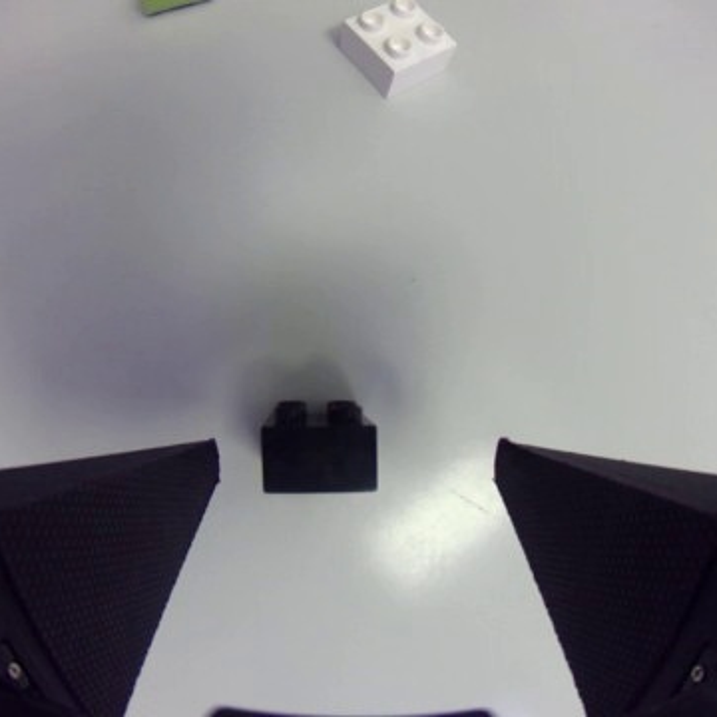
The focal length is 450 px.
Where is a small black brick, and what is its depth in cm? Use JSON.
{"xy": [317, 449], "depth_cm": 12.0}
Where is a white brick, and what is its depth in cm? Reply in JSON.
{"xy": [395, 46], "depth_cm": 13.9}
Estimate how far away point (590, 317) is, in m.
0.165
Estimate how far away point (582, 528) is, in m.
0.066
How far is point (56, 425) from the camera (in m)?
0.138
